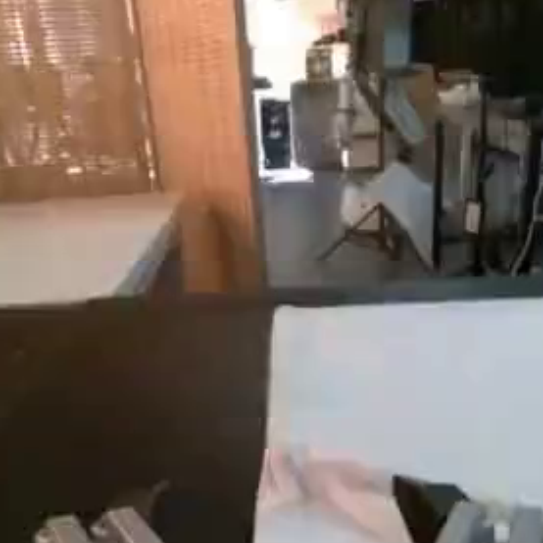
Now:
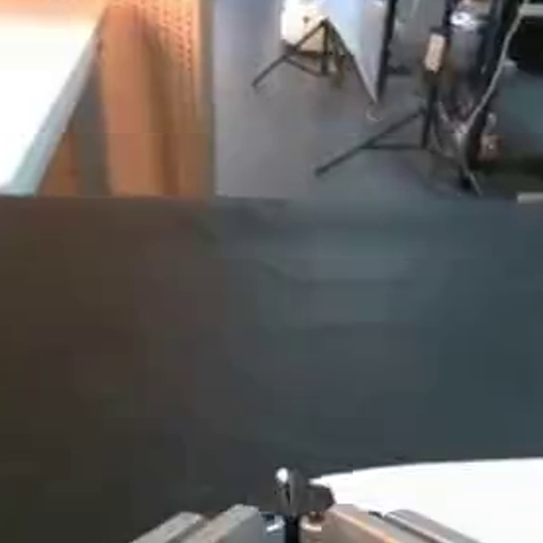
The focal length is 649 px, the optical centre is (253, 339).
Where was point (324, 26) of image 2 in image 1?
[379, 209]
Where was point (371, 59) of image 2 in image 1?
[424, 232]
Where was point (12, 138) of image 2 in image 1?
[117, 272]
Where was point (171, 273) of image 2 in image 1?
[218, 328]
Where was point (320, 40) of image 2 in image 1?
[376, 220]
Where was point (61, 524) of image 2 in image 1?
[145, 431]
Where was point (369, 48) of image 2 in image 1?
[421, 222]
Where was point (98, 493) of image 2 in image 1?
[167, 419]
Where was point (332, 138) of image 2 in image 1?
hidden
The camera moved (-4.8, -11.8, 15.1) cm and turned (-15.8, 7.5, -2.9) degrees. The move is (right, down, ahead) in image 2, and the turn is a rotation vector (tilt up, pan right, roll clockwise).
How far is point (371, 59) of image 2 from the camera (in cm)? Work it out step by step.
Same point in image 1: (424, 232)
Lens distortion: small
Without the rotation = (424, 232) rotated by (15.8, -7.5, 2.9) degrees = (356, 47)
Parallax in x = 356 - 371 = -15 px
Pixels from centre = 356 - 253 = 103 px
Depth = (focal length * move right - pixels from centre * move ahead) / parallax = (649 * (-4.8) - 103 * 15.1) / (-15) = (-3115.2 - 1555.3) / (-15) = -4670.5 / (-15) = 311.4 cm
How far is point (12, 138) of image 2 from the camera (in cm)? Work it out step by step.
Same point in image 1: (117, 272)
Lens distortion: small
Without the rotation = (117, 272) rotated by (15.8, -7.5, 2.9) degrees = (20, 64)
Parallax in y = 64 - 138 = -74 px
Pixels from centre = 64 - 339 = -275 px
Depth = (focal length * move down - pixels from centre * move ahead) / parallax = (649 * (-11.8) - (-275) * 15.1) / (-74) = (-7658.2 - (-4152.5)) / (-74) = -3505.7 / (-74) = 47.4 cm
